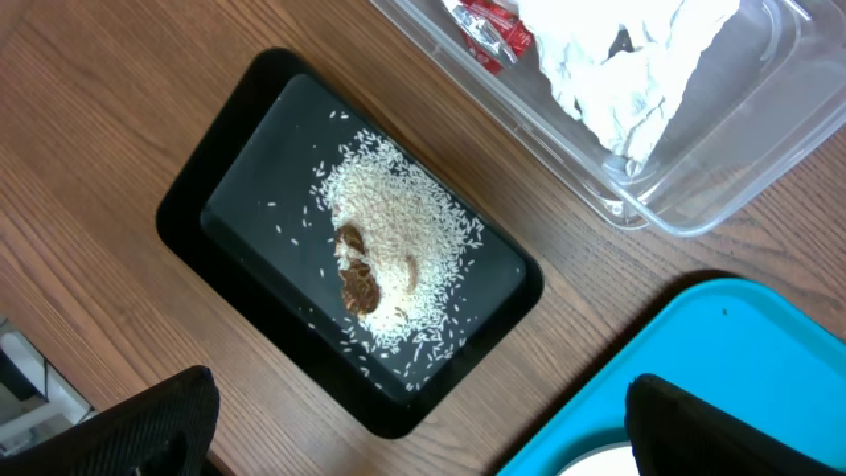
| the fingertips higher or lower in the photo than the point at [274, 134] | lower |
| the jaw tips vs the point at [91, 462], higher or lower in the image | higher |
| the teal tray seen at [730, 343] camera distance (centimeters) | 31.3 |
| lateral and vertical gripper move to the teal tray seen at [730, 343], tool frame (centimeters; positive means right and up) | (22.5, -13.3) |
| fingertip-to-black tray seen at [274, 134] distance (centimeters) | 31.1 |
